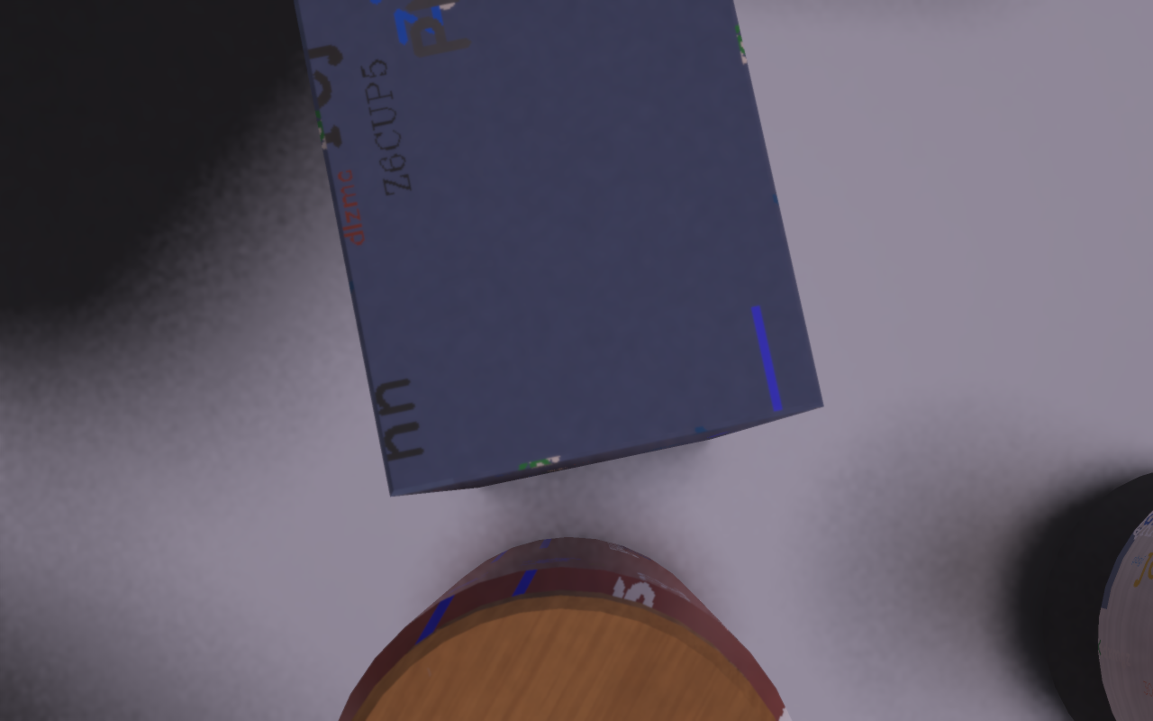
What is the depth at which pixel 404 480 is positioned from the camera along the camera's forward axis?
0.199 meters

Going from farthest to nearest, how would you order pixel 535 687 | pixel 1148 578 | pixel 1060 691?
pixel 1060 691 → pixel 1148 578 → pixel 535 687

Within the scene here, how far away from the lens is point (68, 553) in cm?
37.2

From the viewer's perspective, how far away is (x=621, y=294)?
7.93 inches

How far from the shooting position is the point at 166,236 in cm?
38.0

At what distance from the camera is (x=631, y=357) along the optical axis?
0.201 meters

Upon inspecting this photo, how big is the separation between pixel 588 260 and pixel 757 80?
0.650 ft

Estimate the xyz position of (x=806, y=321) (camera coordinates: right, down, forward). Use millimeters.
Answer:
(64, -11, 377)

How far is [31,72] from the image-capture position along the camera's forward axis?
384mm

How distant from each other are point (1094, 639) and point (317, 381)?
0.698 feet

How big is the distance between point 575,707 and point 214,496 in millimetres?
182

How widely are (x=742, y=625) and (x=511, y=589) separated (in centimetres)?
14.4

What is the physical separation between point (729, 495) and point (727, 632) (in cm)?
13.2

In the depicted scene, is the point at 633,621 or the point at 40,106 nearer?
the point at 633,621

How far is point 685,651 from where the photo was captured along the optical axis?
8.77 inches

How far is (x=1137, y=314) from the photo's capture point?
1.237 feet

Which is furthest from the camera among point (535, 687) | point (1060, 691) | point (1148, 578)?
point (1060, 691)

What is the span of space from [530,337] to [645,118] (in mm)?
37

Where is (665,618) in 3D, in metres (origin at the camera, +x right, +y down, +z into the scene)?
(0.015, 0.043, 0.225)

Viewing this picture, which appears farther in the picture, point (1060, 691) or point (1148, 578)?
point (1060, 691)

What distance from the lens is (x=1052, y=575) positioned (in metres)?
0.368

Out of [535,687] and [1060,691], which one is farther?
[1060,691]

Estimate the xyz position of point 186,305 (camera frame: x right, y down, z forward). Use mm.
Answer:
(-108, -15, 378)
